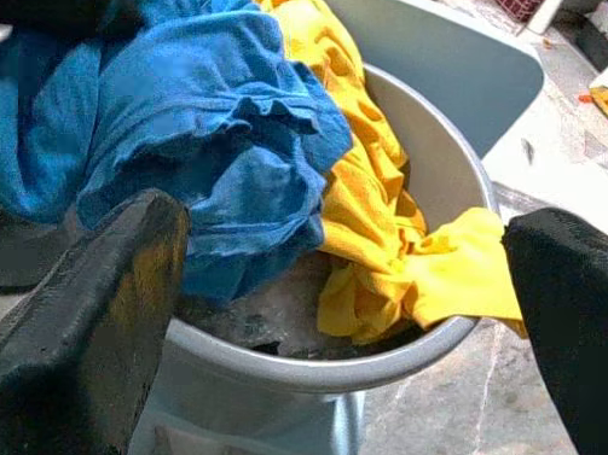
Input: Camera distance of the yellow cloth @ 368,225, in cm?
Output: The camera is 36.0 centimetres from the yellow cloth @ 368,225.
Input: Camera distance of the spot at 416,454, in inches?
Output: That's 34.8 inches.
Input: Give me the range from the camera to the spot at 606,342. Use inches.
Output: Approximately 2.8 inches.
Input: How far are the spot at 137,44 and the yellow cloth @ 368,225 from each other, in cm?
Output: ~19.6 centimetres
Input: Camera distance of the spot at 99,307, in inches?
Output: I'd say 2.5 inches.
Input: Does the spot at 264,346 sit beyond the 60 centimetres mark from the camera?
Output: nope
